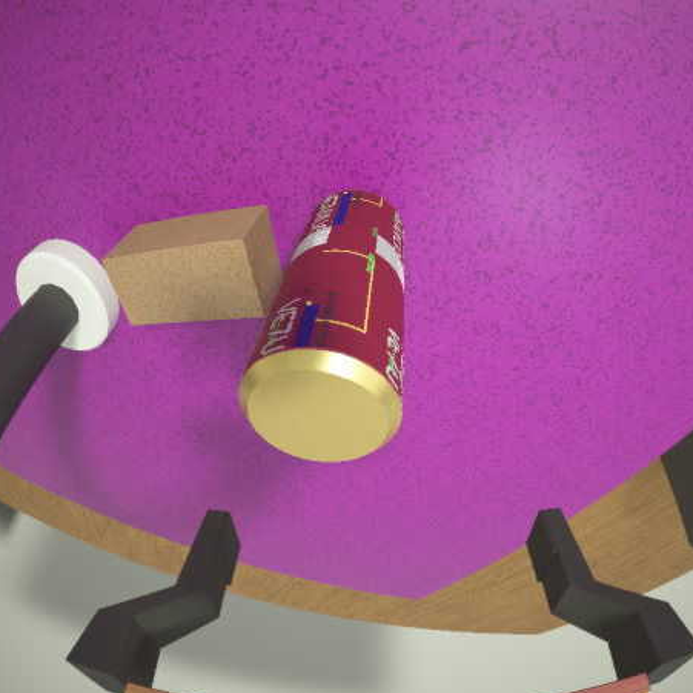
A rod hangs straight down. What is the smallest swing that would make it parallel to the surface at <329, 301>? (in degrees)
0

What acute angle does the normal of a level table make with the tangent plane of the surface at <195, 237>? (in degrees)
1

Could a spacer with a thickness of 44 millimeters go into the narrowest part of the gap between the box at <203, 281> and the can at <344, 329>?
No

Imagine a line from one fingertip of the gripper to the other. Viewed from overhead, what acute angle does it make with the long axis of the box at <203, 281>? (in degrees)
5

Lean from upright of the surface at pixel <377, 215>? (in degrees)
0

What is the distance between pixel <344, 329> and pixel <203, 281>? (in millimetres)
116

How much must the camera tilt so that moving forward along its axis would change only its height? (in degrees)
41

